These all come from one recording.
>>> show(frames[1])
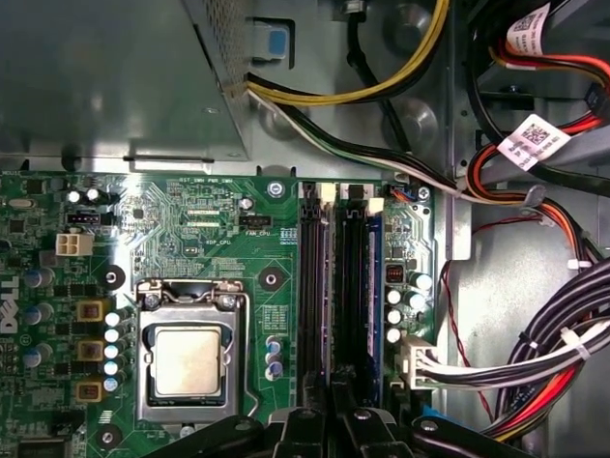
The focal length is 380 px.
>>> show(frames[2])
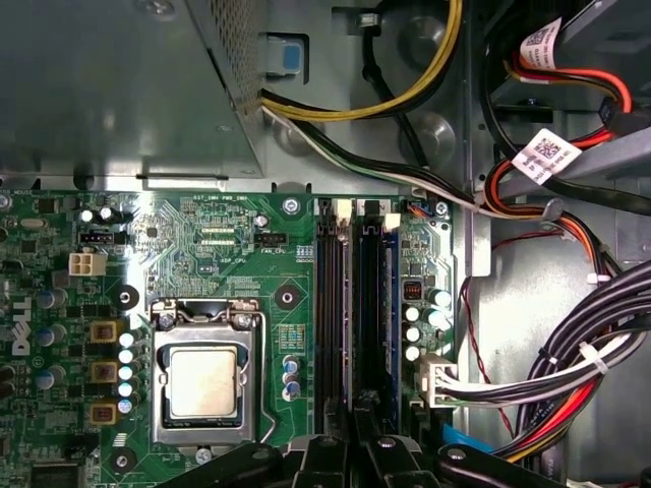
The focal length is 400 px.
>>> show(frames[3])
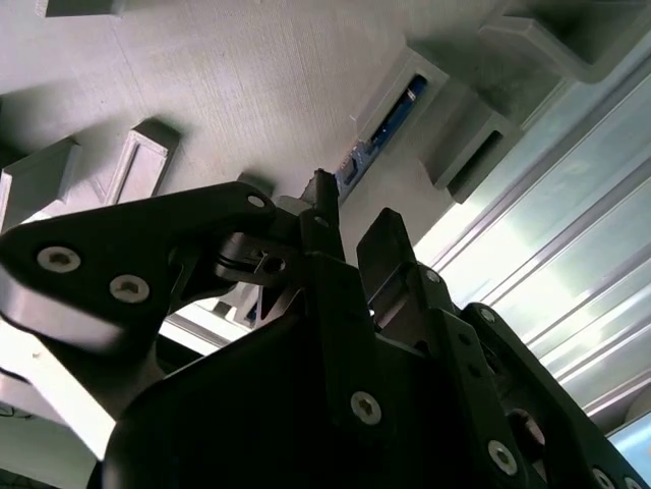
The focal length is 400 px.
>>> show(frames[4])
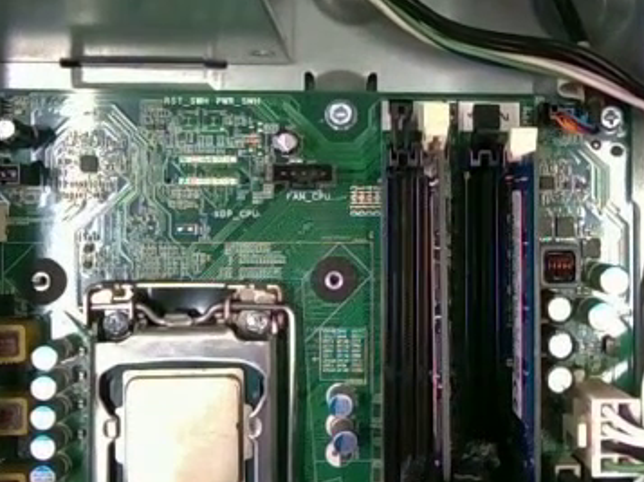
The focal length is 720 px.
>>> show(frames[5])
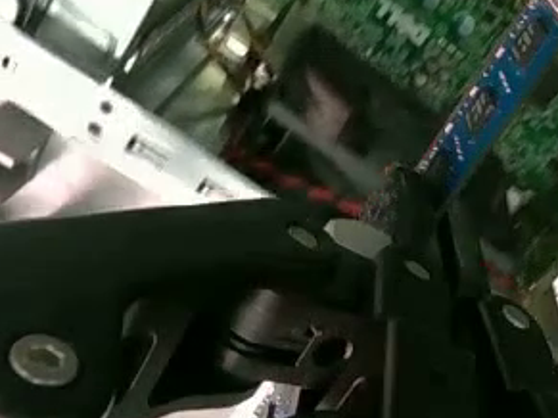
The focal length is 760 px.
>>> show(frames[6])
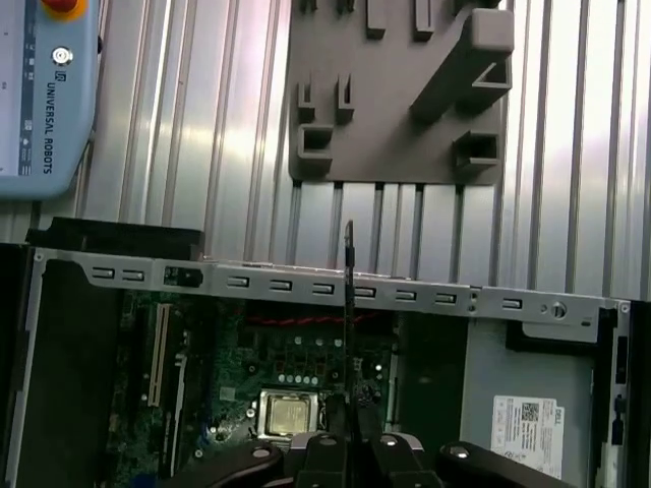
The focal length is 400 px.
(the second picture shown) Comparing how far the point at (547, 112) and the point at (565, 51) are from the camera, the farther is the point at (547, 112).
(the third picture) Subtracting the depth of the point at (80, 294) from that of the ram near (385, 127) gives 8.1 centimetres.
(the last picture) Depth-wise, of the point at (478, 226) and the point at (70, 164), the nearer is the point at (70, 164).
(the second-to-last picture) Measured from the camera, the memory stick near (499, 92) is 15.1 centimetres away.
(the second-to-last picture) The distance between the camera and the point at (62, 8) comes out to 21.6 centimetres.
